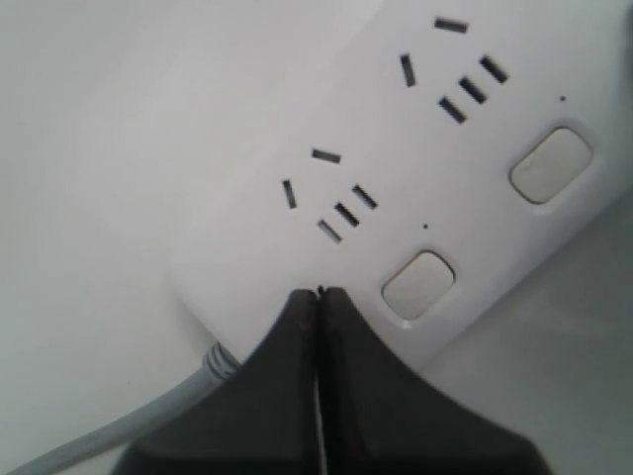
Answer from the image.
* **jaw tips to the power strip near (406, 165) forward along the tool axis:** 1 centimeter
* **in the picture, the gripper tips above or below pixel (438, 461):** above
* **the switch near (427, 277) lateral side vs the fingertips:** right
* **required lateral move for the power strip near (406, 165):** right
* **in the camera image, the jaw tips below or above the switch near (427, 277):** below
